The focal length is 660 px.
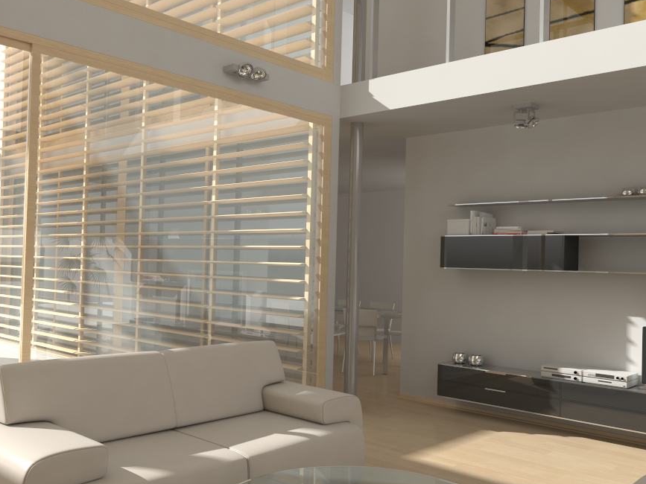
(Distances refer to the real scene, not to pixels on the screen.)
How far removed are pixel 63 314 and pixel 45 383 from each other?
1010 mm

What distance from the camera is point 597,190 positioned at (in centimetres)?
551

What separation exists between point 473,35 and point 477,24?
10cm

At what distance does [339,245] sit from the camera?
12.6 m

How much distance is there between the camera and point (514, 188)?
6031 millimetres

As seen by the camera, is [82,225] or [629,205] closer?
[82,225]

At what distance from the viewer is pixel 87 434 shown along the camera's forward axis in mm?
3282

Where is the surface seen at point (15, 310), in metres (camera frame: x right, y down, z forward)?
(-1.84, 0.41, 3.98)

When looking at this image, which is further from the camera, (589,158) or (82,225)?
(589,158)

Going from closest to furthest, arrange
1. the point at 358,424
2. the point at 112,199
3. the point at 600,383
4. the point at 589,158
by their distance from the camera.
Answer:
the point at 358,424, the point at 112,199, the point at 600,383, the point at 589,158

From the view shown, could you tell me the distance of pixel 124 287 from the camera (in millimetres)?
4483

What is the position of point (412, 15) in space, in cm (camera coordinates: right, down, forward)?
(93, -237, 691)

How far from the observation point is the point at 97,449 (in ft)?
9.19

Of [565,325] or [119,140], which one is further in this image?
[565,325]

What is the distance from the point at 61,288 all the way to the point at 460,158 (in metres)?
3.91

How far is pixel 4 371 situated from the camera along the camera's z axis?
314cm

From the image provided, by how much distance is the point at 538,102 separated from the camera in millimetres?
5266

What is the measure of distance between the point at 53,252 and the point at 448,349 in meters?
3.83

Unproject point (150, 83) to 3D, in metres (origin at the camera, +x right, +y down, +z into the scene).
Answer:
(-1.19, -1.10, 4.64)

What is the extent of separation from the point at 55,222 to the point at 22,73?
0.91 meters

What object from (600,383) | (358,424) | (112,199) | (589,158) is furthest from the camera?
(589,158)

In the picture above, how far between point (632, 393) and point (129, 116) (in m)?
4.20

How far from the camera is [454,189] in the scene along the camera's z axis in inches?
255
